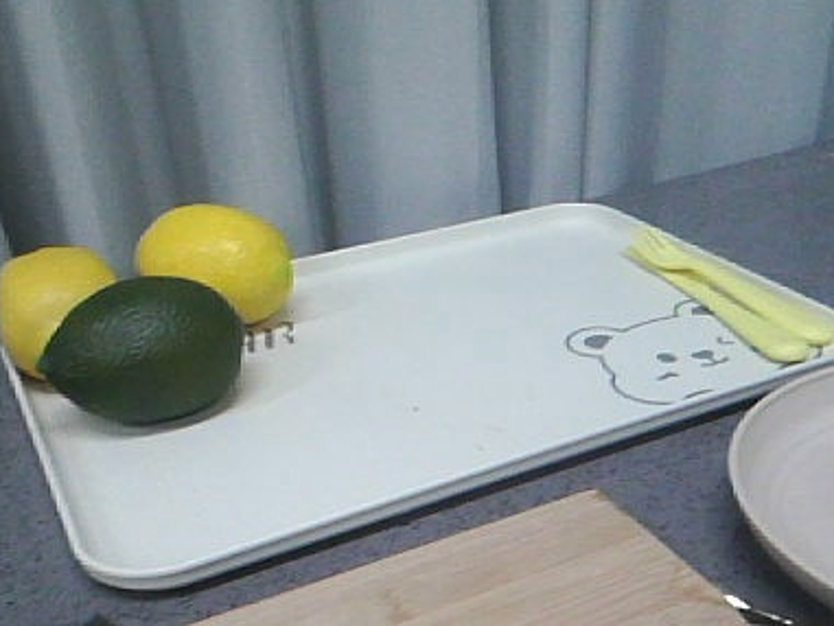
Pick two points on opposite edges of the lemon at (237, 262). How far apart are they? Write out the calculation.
True span ≈ 7.6 cm
Endpoints: (154, 223), (291, 287)
Span in the image = √((291 − 154)² + (287 − 223)²) = 151 px
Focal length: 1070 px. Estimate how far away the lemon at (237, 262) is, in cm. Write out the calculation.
Depth = focal length × true span ÷ span in the image = 1070 × 7.6 ÷ 151 = 53.9 cm
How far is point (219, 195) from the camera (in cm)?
65.4
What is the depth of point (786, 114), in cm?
84.4
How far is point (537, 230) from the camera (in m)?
0.695
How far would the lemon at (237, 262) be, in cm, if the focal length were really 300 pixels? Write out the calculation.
Depth = focal length × true span ÷ span in the image = 300 × 7.6 ÷ 151 = 15.1 cm
